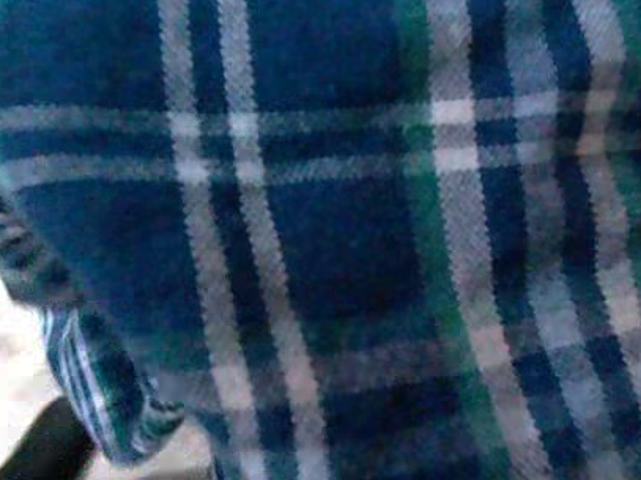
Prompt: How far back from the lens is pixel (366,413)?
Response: 6.3 centimeters.

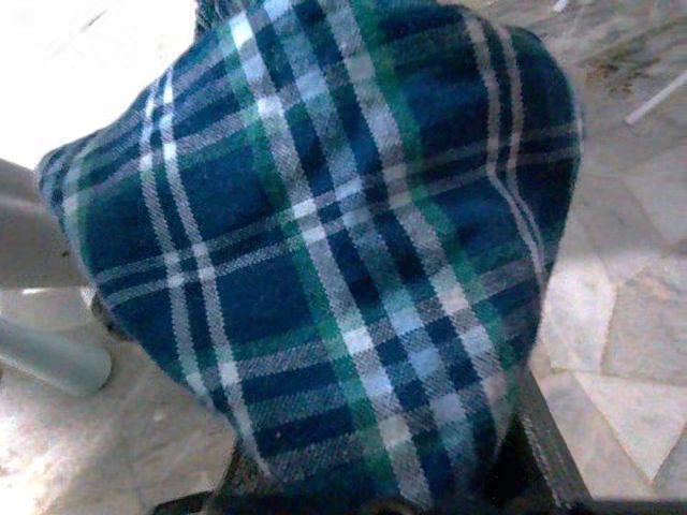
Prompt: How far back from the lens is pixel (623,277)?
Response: 76.9 centimeters.

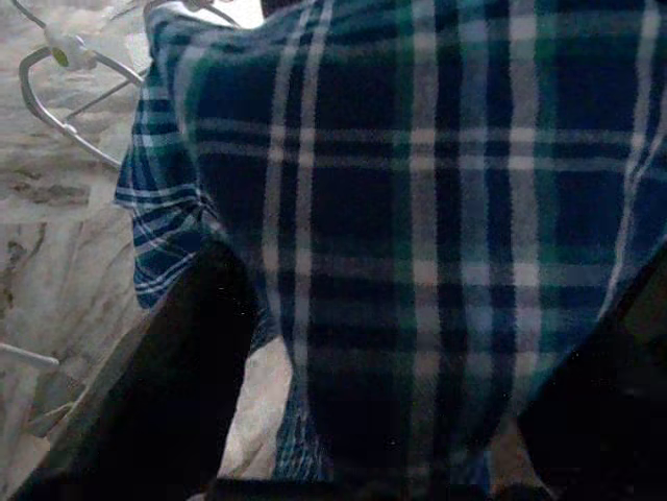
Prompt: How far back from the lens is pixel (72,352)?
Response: 77.0 centimeters.

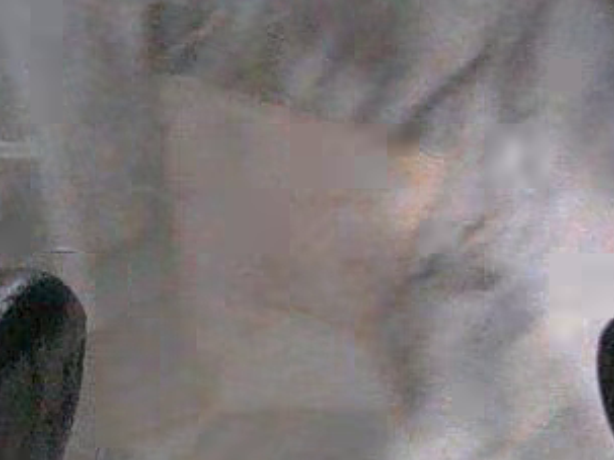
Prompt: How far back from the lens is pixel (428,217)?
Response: 80.9 centimeters.

